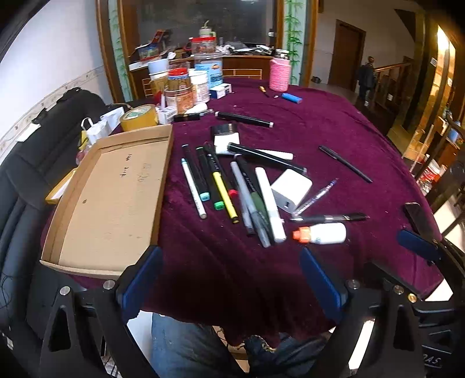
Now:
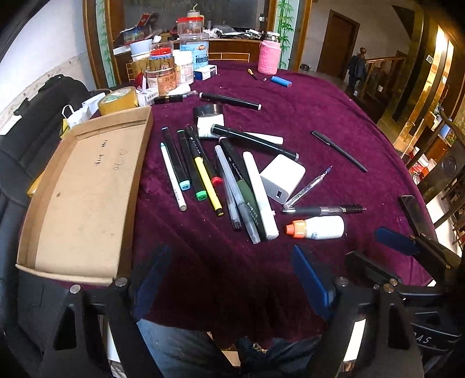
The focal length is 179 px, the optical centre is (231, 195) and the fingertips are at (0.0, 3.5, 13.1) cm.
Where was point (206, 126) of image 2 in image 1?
[223, 144]
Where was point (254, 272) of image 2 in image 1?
[265, 273]
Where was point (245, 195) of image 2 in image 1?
[257, 205]
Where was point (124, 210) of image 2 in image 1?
[152, 218]
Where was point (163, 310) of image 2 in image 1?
[183, 306]
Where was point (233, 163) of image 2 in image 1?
[247, 178]
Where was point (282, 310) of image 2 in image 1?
[290, 309]
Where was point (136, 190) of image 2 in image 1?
[161, 200]
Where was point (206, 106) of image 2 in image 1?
[222, 125]
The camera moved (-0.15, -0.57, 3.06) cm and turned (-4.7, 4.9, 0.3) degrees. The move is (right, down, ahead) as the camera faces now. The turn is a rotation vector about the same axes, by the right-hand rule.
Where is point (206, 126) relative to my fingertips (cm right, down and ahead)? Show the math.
In image 1: (223, 144)
Lens distortion: small
Corrected for the turn = (223, 144) rotated by (4.7, -4.9, -0.3) degrees = (207, 127)
Shift in x = 207 - 206 = 1 px, too small to triangulate
Depth ≈ 28.4 cm
Right of the camera ≈ -4.2 cm
Down from the camera ≈ -11.7 cm
From the fingertips = (right, down, depth) - fingertips = (-4.2, -11.7, 28.4) - (0.0, 3.5, 13.1) = (-4.2, -15.2, 15.3) cm
Is that point where the fingertips would close? no
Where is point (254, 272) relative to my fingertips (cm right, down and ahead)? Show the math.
In image 1: (265, 273)
Lens distortion: too large to triangulate
Depth ≈ 16.9 cm
Right of the camera ≈ 2.3 cm
Down from the camera ≈ 7.8 cm
From the fingertips = (right, down, depth) - fingertips = (2.3, 7.8, 16.9) - (0.0, 3.5, 13.1) = (2.3, 4.3, 3.8) cm
Is that point where the fingertips would close? no
